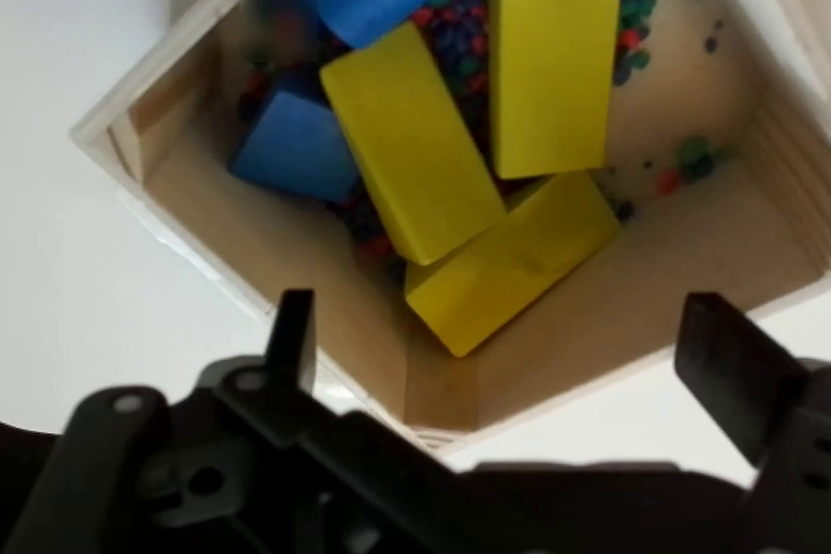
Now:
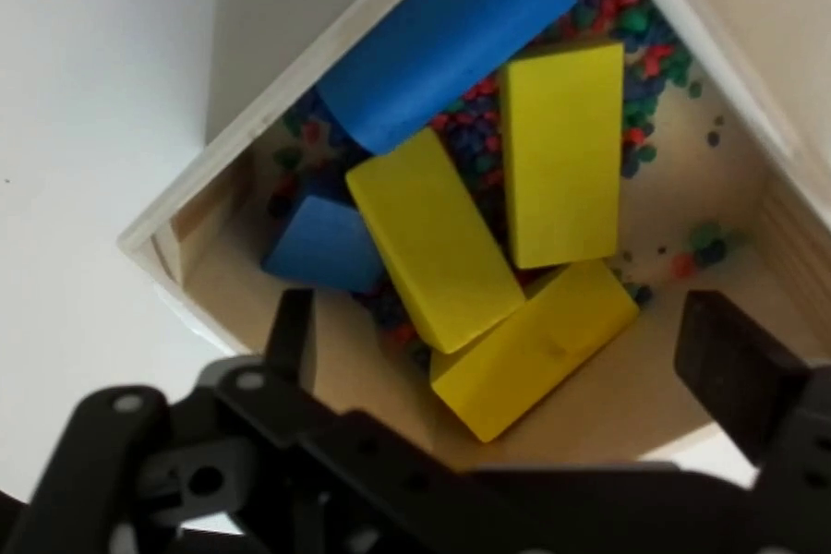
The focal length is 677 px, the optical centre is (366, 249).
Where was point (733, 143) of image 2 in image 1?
[730, 50]
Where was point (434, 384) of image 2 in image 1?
[408, 297]
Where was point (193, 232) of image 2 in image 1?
[154, 126]
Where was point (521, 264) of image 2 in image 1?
[503, 174]
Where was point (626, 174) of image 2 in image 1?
[617, 81]
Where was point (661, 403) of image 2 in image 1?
[640, 320]
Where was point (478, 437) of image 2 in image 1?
[452, 352]
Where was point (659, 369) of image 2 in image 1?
[639, 288]
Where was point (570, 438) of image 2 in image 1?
[544, 353]
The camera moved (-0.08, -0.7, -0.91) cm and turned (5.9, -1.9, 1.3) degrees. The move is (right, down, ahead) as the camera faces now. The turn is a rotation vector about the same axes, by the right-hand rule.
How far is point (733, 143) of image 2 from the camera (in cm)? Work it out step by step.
Match in image 1: (730, 50)
Lens distortion: small
Corrected for the turn = (730, 50) rotated by (-5.9, 1.9, -1.3) degrees = (746, 113)
Parallax in y = 113 - 143 = -30 px
Pixels from centre = 113 - 249 = -136 px
Depth = (focal length * move down - pixels from centre * move ahead) / parallax = (677 * (-0.7) - (-136) * (-0.91)) / (-30) = (-473.9 - 123.76) / (-30) = -597.66 / (-30) = 19.9 cm
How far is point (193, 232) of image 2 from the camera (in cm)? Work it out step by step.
Match in image 1: (154, 126)
Lens distortion: small
Corrected for the turn = (154, 126) rotated by (-5.9, 1.9, -1.3) degrees = (179, 202)
Parallax in y = 202 - 232 = -30 px
Pixels from centre = 202 - 249 = -47 px
Depth = (focal length * move down - pixels from centre * move ahead) / parallax = (677 * (-0.7) - (-47) * (-0.91)) / (-30) = (-473.9 - 42.77) / (-30) = -516.67 / (-30) = 17.2 cm
